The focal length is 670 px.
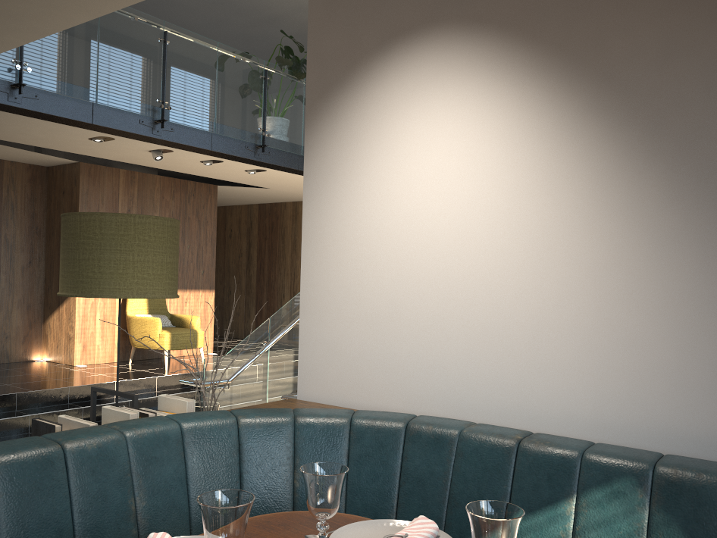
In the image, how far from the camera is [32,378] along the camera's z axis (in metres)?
7.72

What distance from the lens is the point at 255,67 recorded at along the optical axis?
821 cm

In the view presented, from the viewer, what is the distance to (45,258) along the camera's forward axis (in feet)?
30.6

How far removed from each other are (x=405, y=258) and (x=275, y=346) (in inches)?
165

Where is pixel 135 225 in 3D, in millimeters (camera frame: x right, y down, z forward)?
(-787, -153, 2372)

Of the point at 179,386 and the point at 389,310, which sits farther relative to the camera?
the point at 179,386

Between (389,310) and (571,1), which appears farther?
(389,310)

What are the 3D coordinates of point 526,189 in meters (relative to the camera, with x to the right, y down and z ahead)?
(0.49, -0.23, 1.98)

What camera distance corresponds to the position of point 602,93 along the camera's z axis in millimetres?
1861

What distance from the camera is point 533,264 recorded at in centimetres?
196

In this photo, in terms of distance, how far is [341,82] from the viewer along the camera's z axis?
2415 mm

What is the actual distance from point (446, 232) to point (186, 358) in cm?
845

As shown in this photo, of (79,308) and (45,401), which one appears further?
(79,308)

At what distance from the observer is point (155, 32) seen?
278 inches

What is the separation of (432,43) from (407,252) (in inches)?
26.9

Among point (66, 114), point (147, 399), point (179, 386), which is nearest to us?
point (66, 114)

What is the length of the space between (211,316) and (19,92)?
17.5ft

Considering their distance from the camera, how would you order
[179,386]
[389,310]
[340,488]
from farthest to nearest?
1. [179,386]
2. [389,310]
3. [340,488]

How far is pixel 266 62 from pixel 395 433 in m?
7.18

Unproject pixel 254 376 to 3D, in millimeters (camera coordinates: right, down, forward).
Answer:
(-939, 973, 6038)

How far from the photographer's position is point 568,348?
1892mm

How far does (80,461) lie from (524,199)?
4.57ft

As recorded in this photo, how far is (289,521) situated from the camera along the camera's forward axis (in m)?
1.57
